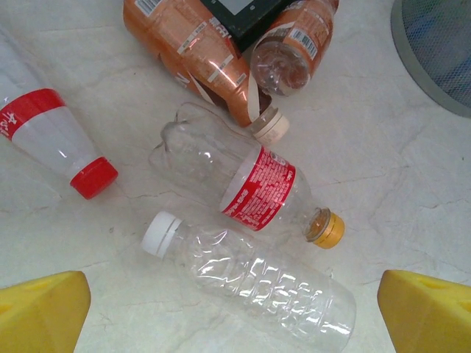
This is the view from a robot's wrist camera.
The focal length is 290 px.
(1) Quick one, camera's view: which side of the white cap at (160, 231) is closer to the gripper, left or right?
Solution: right
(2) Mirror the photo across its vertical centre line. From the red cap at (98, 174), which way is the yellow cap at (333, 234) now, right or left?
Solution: left
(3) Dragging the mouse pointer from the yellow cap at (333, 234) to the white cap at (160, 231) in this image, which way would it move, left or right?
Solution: left
